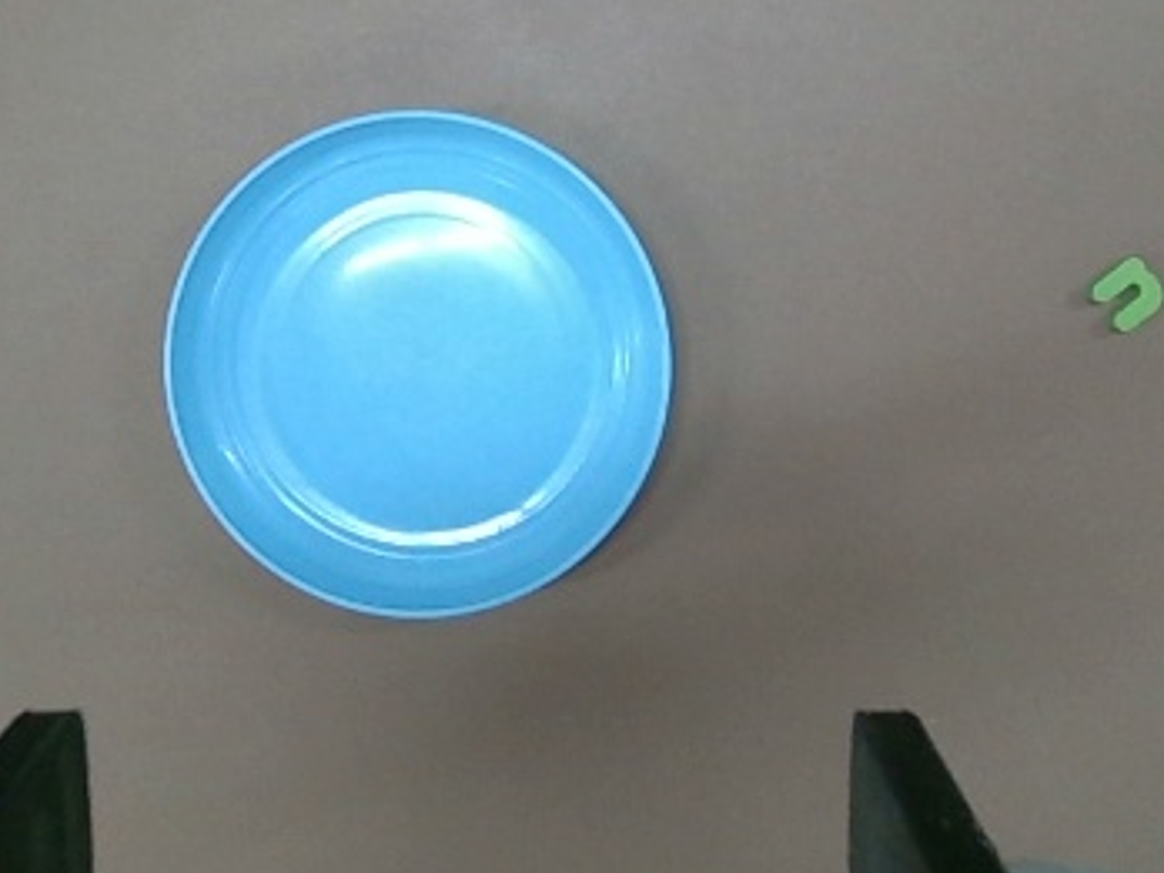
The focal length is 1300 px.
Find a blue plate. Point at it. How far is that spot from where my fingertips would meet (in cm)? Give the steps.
Where the fingertips would meet: pixel (474, 738), depth ~ 16.4 cm
Blue plate: pixel (416, 332), depth ~ 52.1 cm
Ahead = object depth - fingertip depth = 52.1 - 16.4 = 35.7 cm
Right of the fingertips ~ -4.5 cm
Down from the fingertips ~ -2.9 cm
Total distance = sqrt(ahead**2 + right**2 + down**2) = sqrt(35.7**2 + (-4.5)**2 + (-2.9)**2) = 36.1 cm
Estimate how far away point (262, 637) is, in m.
0.533
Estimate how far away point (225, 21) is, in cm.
52.8
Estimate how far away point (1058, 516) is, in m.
0.519
